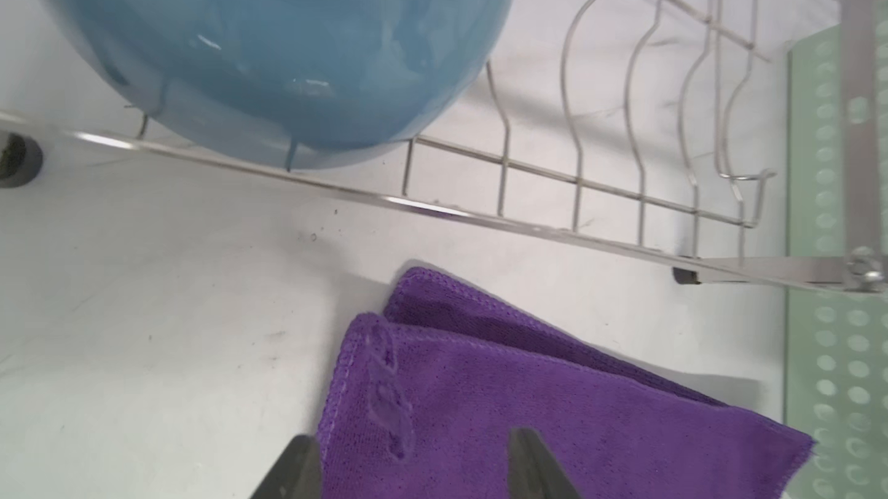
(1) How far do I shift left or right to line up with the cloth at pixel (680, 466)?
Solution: Right by 158 millimetres.
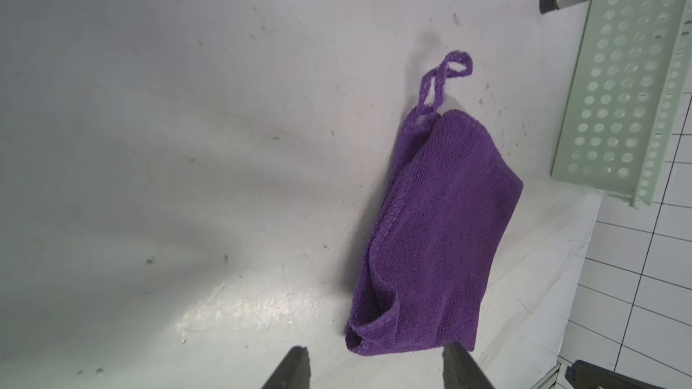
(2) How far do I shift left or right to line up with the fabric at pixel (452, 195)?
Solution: Right by 65 millimetres.
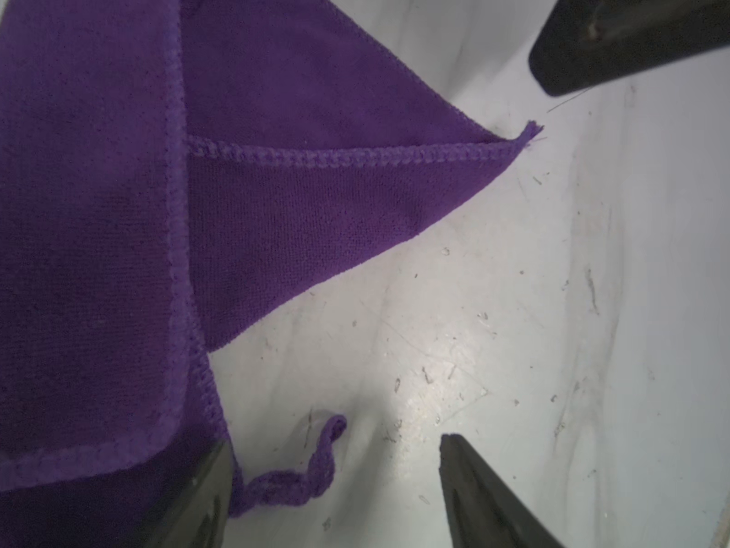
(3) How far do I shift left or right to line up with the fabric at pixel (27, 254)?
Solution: Left by 83 millimetres.
